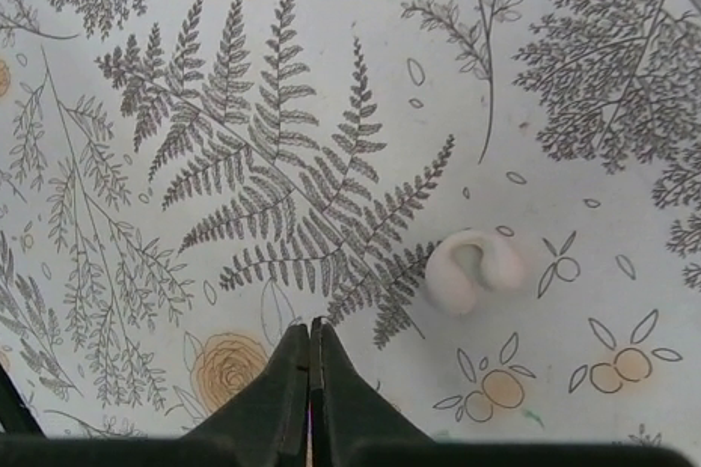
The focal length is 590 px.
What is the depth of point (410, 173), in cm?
18.3
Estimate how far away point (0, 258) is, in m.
0.277
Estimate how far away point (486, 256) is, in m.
0.177
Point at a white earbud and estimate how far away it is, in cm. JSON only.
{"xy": [483, 253], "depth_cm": 17.7}
